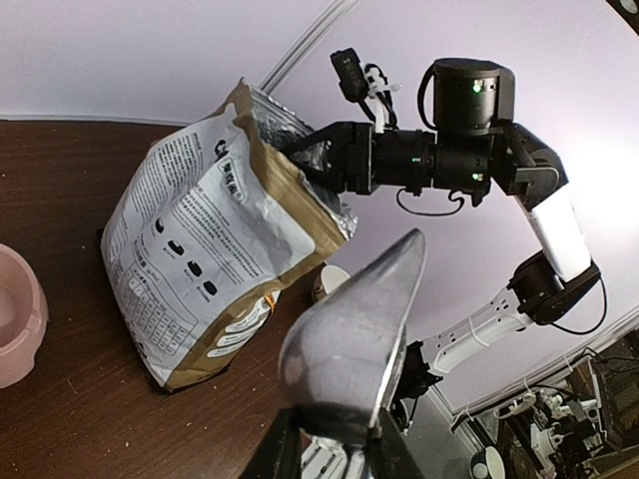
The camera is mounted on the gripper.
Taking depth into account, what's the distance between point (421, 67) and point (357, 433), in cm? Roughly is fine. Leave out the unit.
79
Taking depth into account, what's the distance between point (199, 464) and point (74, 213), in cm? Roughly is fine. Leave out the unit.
39
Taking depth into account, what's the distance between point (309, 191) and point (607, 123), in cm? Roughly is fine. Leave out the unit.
69
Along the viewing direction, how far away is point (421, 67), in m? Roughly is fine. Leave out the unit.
0.68
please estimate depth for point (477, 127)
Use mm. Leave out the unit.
252
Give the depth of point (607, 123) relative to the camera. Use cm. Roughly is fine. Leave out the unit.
51
